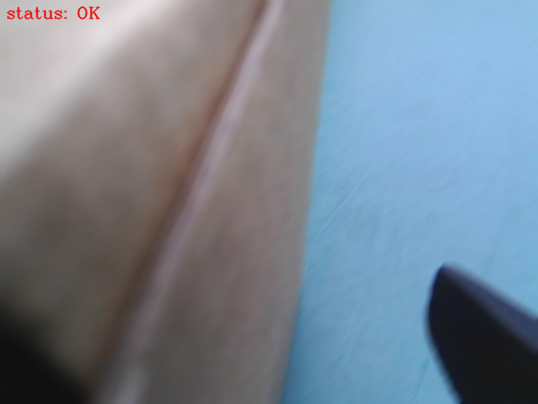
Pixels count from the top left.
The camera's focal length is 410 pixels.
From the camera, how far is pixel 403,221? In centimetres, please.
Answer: 24.2 centimeters.
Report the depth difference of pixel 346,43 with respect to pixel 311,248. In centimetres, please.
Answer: 10.7 centimeters.
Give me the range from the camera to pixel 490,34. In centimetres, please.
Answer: 33.7 centimeters.
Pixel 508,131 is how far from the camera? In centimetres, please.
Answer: 27.6 centimeters.
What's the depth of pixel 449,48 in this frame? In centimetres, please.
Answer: 33.0 centimeters.
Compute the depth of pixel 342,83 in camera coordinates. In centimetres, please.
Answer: 31.5 centimeters.
